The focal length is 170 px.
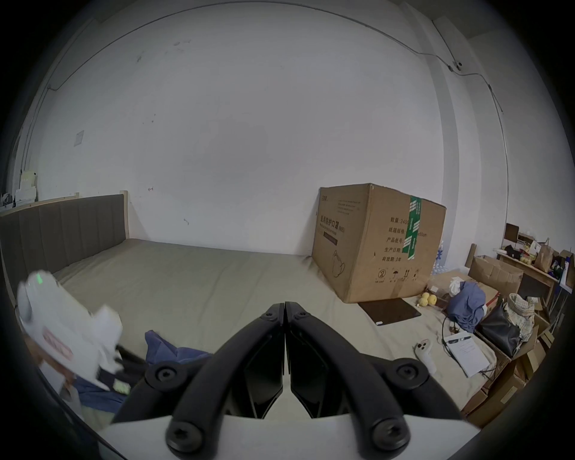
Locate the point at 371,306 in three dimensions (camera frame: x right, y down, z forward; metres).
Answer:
(0.357, 0.325, 0.624)

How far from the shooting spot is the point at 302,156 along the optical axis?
109.1 cm

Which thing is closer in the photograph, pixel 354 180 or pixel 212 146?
pixel 212 146

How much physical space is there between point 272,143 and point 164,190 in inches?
33.22

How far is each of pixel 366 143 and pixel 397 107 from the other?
1.900 feet

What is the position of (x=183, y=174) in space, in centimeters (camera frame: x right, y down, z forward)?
(-72.6, -39.1, 100.6)

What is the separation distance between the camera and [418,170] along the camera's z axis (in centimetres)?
120.7

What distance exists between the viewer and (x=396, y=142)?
3.707 ft

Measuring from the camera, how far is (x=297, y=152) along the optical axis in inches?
42.58

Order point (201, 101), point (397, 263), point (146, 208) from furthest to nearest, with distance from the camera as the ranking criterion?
1. point (146, 208)
2. point (201, 101)
3. point (397, 263)

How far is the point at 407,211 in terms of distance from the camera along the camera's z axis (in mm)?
599

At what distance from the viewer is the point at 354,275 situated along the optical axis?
2.079 ft

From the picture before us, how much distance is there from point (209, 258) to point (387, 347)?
95.4 cm

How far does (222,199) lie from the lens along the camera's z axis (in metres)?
1.083

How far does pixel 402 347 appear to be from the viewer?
377 mm

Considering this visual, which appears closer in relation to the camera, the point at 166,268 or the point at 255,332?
the point at 255,332

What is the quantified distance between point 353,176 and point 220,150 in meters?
0.960

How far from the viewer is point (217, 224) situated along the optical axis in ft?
3.649

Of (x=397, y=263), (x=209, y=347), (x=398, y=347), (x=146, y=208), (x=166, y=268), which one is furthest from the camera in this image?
(x=146, y=208)

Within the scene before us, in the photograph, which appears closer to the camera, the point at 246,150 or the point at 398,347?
the point at 398,347

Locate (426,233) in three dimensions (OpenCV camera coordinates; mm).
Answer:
(655, 14, 634)

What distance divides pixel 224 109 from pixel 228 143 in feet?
0.899

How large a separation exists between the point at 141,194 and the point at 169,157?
0.370 meters
